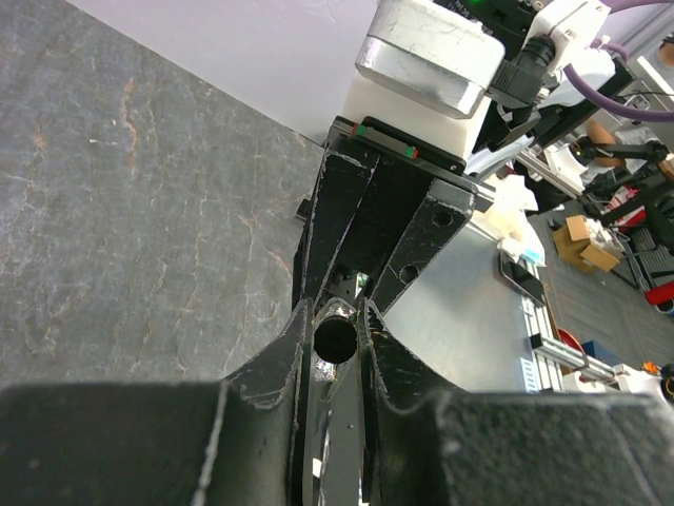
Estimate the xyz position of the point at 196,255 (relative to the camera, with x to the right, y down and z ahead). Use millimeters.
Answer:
(-187, 2, 526)

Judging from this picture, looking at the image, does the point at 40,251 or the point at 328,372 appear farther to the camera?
the point at 40,251

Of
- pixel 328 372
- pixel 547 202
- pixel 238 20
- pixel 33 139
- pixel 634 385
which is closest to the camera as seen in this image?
pixel 328 372

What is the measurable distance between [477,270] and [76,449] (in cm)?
88.2

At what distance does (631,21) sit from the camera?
625mm

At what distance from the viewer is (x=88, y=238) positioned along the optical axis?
46.2cm

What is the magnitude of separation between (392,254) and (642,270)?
4.535 metres

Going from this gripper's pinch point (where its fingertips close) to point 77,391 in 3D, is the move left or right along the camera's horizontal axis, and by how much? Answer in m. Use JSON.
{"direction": "left", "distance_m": 0.021}

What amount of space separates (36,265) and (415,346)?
20.06 inches

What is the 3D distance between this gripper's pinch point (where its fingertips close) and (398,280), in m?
0.052

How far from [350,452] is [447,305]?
0.340 m

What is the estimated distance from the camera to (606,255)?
295.3 cm

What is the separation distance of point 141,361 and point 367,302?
1.237 feet

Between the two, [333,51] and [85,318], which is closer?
[85,318]

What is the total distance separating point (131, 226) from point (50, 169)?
0.360ft

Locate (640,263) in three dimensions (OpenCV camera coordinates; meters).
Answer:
(2.767, 0.081, 3.796)

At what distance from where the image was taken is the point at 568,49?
0.436 ft

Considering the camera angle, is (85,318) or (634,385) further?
(634,385)

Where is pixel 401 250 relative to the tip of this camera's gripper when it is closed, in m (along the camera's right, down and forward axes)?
(0.028, -0.020, 0.037)

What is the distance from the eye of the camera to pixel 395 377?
0.080m

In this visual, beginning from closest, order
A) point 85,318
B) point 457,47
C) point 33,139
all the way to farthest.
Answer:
point 457,47 < point 85,318 < point 33,139

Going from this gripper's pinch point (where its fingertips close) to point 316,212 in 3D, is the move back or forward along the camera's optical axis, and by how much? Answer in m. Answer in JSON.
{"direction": "forward", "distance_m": 0.037}

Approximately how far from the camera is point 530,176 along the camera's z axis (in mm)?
1367

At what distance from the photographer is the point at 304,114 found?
0.777 m

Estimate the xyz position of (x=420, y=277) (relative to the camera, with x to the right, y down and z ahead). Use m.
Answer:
(0.140, 0.042, 0.748)

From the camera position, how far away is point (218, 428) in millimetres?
38

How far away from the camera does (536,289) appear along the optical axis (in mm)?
939
